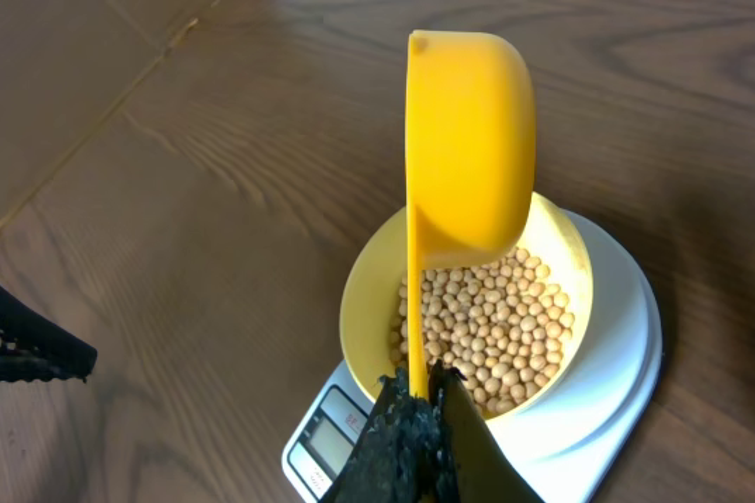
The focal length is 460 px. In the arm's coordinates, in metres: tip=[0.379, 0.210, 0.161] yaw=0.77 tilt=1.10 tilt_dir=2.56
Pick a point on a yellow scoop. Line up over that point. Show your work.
Yellow scoop: at (471, 100)
Spot straight below the gripper: below the image
Gap right in the image: about 0.027 m
Gap up in the image: about 0.061 m
Image right, in the arm's axes = (cos(yaw), sin(yaw)) = (cos(0.77), sin(0.77)) = (0.718, 0.696)
Image up, in the arm's axes = (-sin(yaw), cos(yaw)) = (-0.696, 0.718)
Move = gap right * image right + gap up * image up = 0.027 * (0.718, 0.696) + 0.061 * (-0.696, 0.718) = (-0.023, 0.063) m
New position = tip + move = (0.379, 0.210) + (-0.023, 0.063) = (0.356, 0.273) m
Length of the move = sqrt((-0.023)^2 + 0.063^2) = 0.067 m
Already lined up (within 0.02 m)? 0.067 >= 0.02, so no
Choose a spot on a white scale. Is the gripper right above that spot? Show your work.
White scale: at (561, 440)
Spot straight below the gripper: below the image
Gap right in the image: about 0.017 m
Gap up in the image: about 0.022 m
Image right, in the arm's axes = (cos(yaw), sin(yaw)) = (cos(0.77), sin(0.77)) = (0.718, 0.696)
Image up, in the arm's axes = (-sin(yaw), cos(yaw)) = (-0.696, 0.718)
Move = gap right * image right + gap up * image up = 0.017 * (0.718, 0.696) + 0.022 * (-0.696, 0.718) = (-0.003, 0.028) m
New position = tip + move = (0.379, 0.210) + (-0.003, 0.028) = (0.376, 0.238) m
Length of the move = sqrt((-0.003)^2 + 0.028^2) = 0.028 m
Lined up (within 0.02 m)? 0.028 >= 0.02, so no
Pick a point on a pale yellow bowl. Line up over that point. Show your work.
Pale yellow bowl: at (551, 239)
Spot straight below the gripper: below the image
Gap right in the image: about 0.032 m
Gap up in the image: about 0.100 m
Image right, in the arm's axes = (cos(yaw), sin(yaw)) = (cos(0.77), sin(0.77)) = (0.718, 0.696)
Image up, in the arm's axes = (-sin(yaw), cos(yaw)) = (-0.696, 0.718)
Move = gap right * image right + gap up * image up = 0.032 * (0.718, 0.696) + 0.100 * (-0.696, 0.718) = (-0.047, 0.094) m
New position = tip + move = (0.379, 0.210) + (-0.047, 0.094) = (0.332, 0.304) m
Length of the move = sqrt((-0.047)^2 + 0.094^2) = 0.105 m
Already lined up (within 0.02 m)? 0.105 >= 0.02, so no
